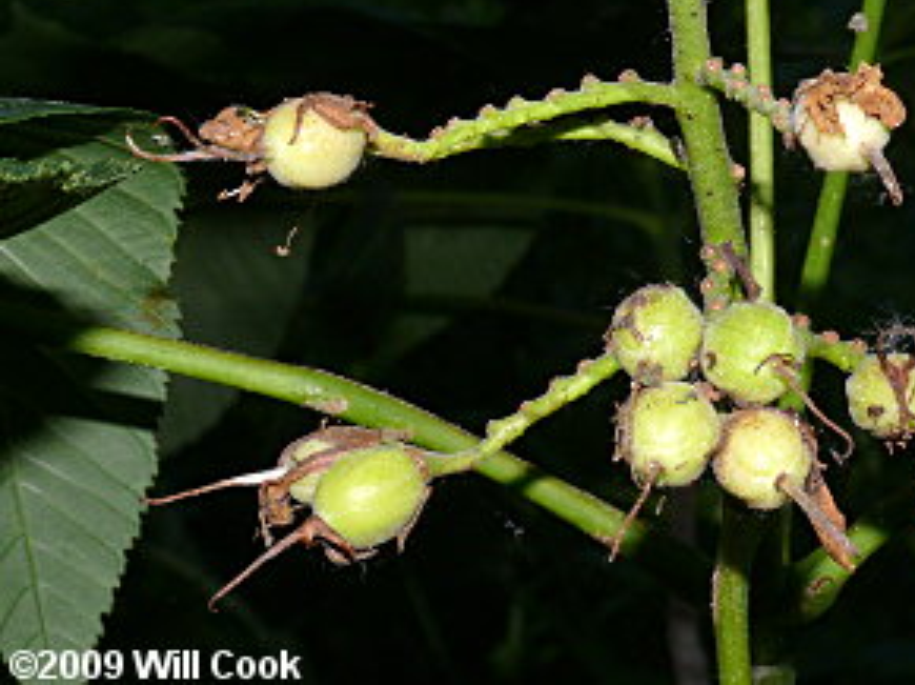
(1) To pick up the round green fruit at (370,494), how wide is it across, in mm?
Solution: 13 mm
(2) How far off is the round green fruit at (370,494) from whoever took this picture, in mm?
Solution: 354 mm
